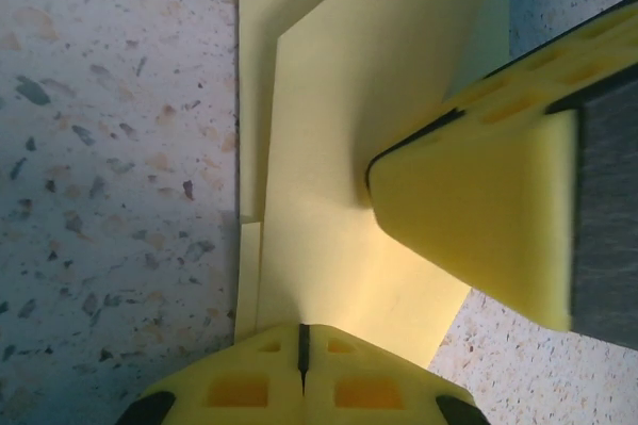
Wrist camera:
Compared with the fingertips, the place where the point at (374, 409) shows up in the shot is lower.
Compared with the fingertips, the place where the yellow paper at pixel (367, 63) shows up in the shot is higher.
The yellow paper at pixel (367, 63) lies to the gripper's right.
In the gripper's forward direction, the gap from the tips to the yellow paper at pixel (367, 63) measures 3 cm.
